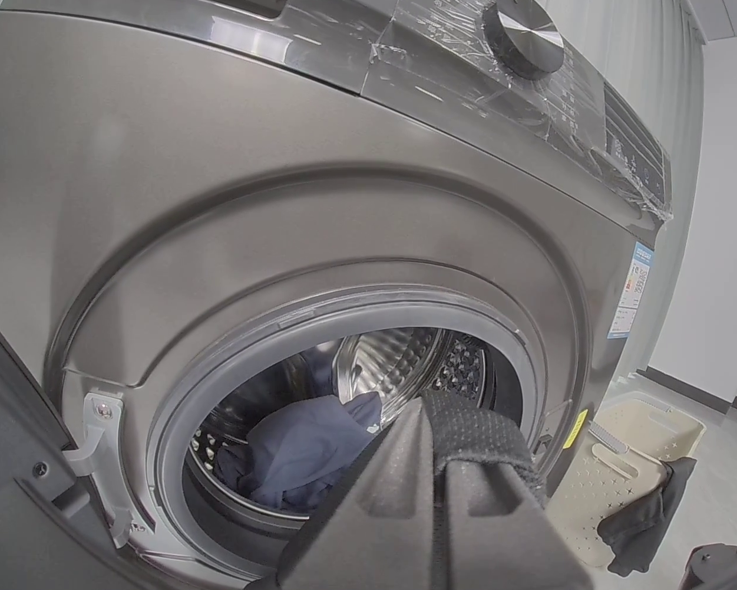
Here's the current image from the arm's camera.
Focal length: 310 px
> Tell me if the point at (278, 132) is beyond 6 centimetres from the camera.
Yes
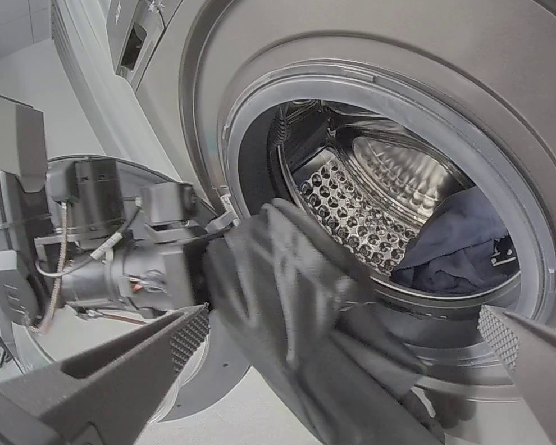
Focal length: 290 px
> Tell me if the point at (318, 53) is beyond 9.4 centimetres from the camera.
Yes
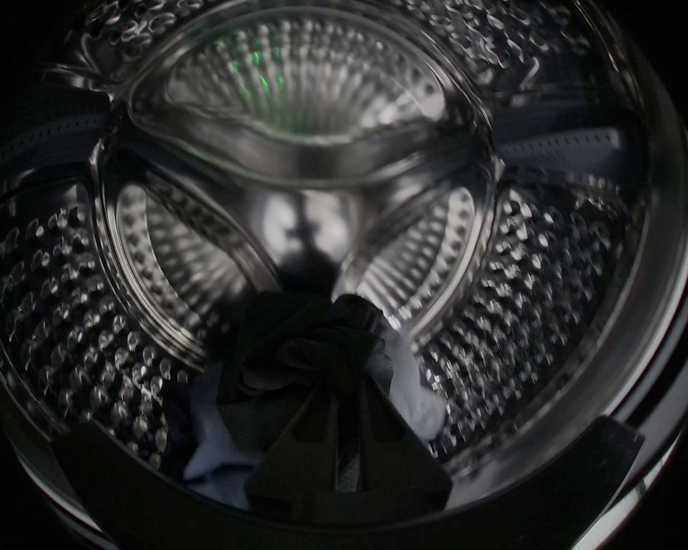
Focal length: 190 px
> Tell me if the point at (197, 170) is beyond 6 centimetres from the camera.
Yes
